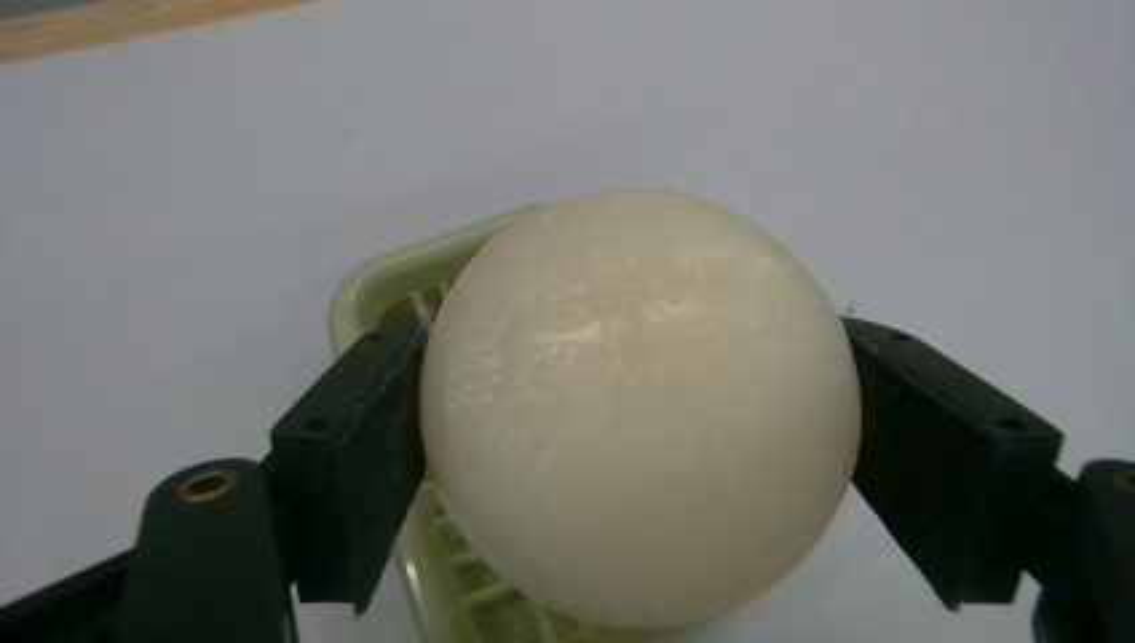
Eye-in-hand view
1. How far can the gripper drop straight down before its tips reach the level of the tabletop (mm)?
69 mm
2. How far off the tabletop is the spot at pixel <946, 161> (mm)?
0 mm
